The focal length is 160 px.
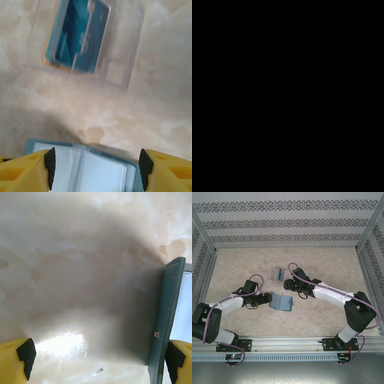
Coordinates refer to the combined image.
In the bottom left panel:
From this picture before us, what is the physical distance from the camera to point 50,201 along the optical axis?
9.2 centimetres

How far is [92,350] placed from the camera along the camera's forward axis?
12.3 cm

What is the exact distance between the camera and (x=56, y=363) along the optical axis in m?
0.110

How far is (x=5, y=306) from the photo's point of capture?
0.089 meters

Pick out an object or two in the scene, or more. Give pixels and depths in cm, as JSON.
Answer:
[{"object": "worktop", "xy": [73, 271], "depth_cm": 10.6}]

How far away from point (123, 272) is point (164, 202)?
75 mm

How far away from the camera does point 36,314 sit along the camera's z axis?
0.323 feet

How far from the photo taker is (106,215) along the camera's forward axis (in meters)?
0.112

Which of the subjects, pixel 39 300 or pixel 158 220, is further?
pixel 158 220

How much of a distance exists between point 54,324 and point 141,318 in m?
0.080

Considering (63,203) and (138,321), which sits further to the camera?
(138,321)

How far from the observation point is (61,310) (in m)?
0.106

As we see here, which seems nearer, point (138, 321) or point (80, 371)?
point (80, 371)

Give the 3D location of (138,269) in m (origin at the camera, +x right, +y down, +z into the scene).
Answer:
(0.036, -0.016, 0.134)

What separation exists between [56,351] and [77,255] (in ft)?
0.220

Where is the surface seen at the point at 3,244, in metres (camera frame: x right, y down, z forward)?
(-0.050, -0.023, 0.084)

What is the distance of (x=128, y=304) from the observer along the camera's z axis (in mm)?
134

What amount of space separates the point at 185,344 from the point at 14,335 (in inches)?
3.82
